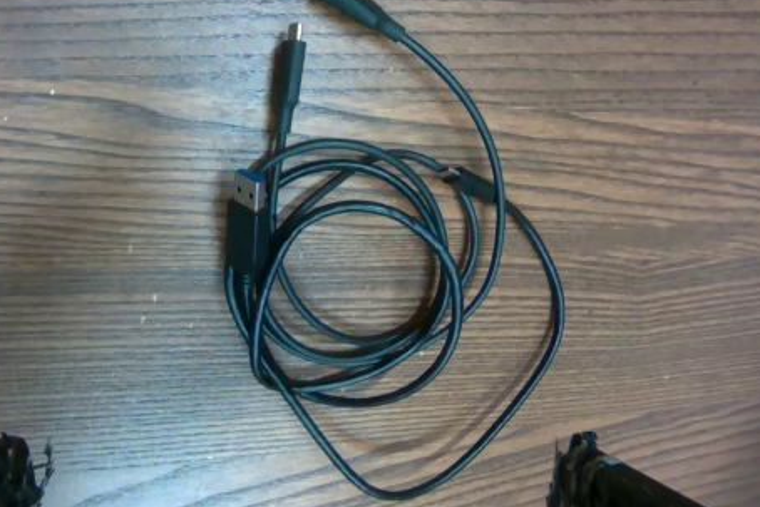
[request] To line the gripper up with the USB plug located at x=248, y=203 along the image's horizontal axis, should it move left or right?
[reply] left
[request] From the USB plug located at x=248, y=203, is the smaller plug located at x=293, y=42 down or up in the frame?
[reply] up
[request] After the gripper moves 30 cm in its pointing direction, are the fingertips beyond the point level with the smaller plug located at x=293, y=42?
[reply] Yep
